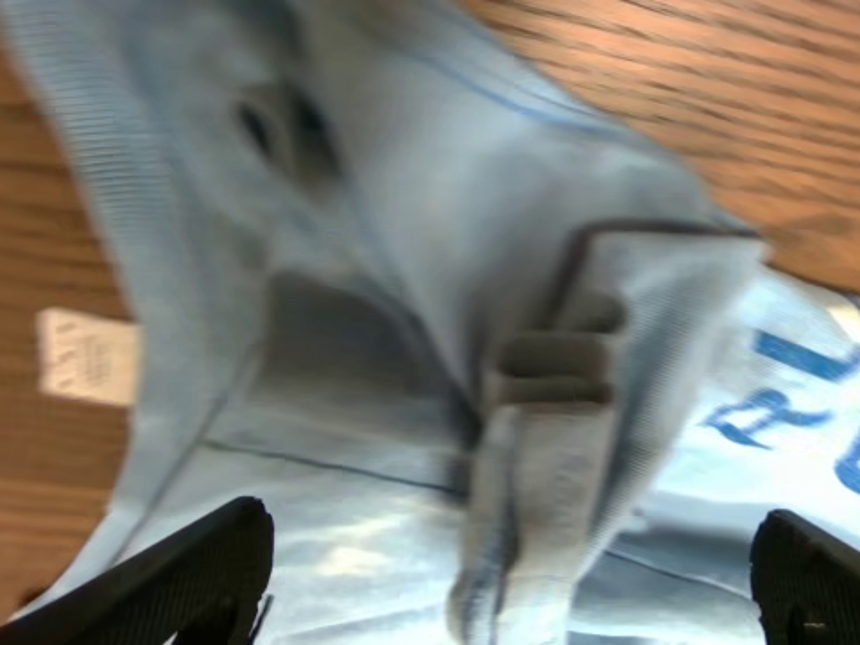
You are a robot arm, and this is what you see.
> What lateral offset do the fingertips have to make up to be aligned with the white label at (90, 346)?
A) right: 0.113 meters
B) left: 0.113 meters
B) left: 0.113 meters
> Find the distance between the white label at (90, 346) and the camera.
A) 0.070 meters
B) 0.153 meters
B) 0.153 meters
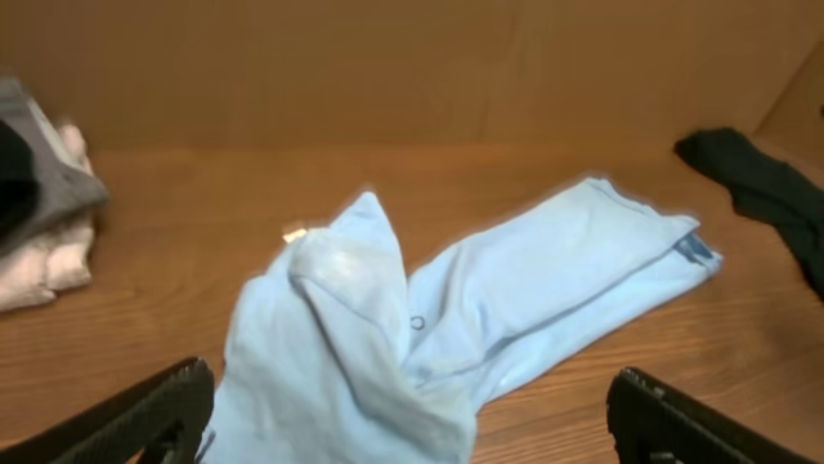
> What lateral offset do the fingertips have to make up to be aligned with the blue fabric at (355, 388)?
A) right: 0.038 meters
B) left: 0.038 meters
B) left: 0.038 meters
> Find the distance between the blue fabric at (355, 388) and the camera.
A) 0.277 meters
B) 1.245 meters
C) 0.587 meters
A) 0.277 meters
